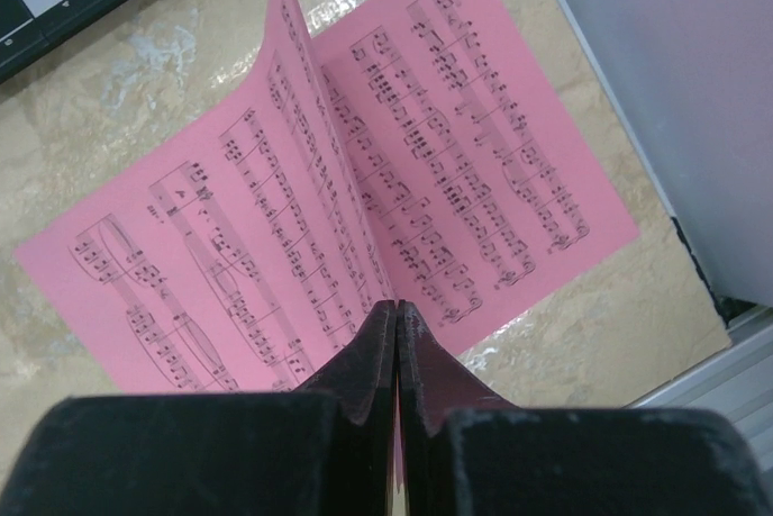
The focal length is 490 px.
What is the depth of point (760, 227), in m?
0.290
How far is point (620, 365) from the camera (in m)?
0.322
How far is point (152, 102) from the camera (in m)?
0.286
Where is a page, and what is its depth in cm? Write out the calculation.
Position in the image: (499, 217)
Edges: (365, 204), (554, 91)
Apparent span = √((554 - 365)² + (204 - 91)²) = 220 px
Physical span ≈ 13.5 cm
Distance from the camera = focal length · physical span / apparent span = 490 · 13.5 / 220 = 30.1 cm
